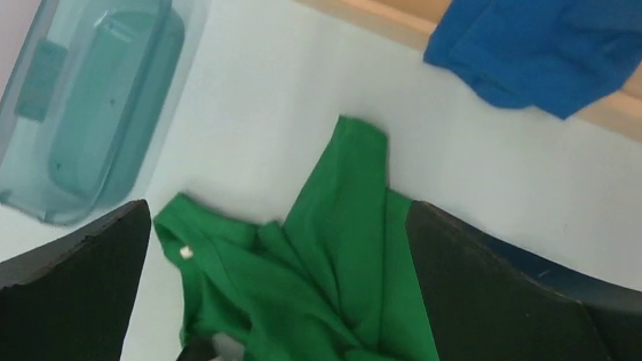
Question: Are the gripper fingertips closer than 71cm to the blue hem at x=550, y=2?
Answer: Yes.

